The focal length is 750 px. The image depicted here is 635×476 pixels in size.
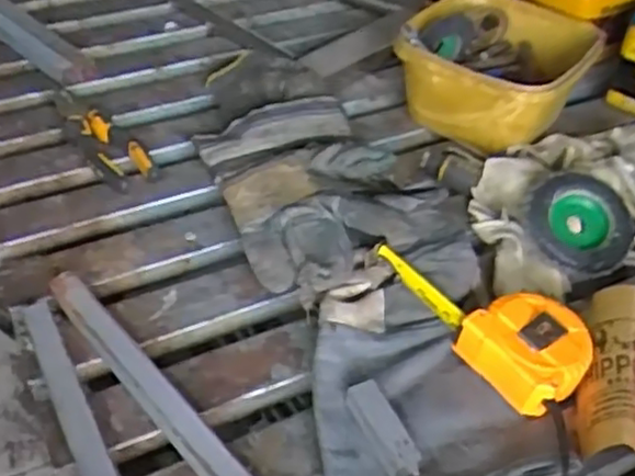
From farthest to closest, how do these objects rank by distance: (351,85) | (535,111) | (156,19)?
1. (156,19)
2. (351,85)
3. (535,111)

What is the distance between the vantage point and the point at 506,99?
2.237ft

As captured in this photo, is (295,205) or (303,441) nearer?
(303,441)

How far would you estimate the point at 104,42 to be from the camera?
89.8 cm

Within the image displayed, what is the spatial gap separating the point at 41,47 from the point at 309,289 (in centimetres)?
48.1

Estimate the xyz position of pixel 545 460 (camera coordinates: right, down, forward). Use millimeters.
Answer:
(146, 142, 486)

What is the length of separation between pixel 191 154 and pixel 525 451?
0.409 meters

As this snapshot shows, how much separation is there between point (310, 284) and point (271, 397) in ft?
0.294

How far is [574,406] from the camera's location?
521 millimetres

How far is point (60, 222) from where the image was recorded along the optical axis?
648 mm

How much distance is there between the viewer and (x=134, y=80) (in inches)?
32.38

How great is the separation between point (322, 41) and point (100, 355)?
19.29 inches

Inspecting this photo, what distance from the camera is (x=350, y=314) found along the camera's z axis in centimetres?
55.2

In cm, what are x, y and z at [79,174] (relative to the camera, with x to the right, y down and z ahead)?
(-22.1, -5.9, 69.5)

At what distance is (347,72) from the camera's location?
818 mm

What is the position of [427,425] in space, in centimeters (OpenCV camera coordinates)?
(7.4, 12.6, 51.1)

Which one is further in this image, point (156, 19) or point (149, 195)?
point (156, 19)

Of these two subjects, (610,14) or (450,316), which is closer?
(450,316)

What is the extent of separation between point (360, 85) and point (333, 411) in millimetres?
419

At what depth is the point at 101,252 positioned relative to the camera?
0.624 m

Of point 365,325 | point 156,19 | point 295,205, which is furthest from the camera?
point 156,19

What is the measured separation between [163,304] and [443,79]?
0.328m

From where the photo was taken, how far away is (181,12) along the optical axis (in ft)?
3.015
